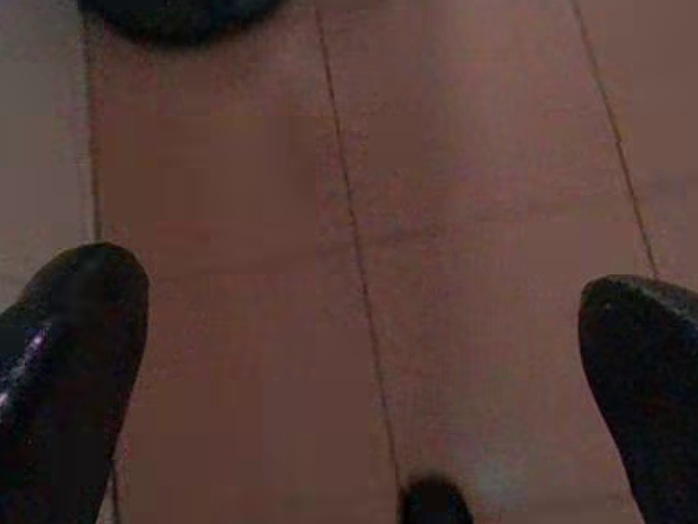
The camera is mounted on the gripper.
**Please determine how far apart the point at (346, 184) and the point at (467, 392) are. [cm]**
25.3 cm.

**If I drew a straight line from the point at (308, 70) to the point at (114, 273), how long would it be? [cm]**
72.7 cm.

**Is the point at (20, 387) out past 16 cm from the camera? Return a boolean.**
False

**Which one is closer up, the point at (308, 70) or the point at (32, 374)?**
The point at (32, 374).

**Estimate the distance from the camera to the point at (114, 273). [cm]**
8.9 cm.

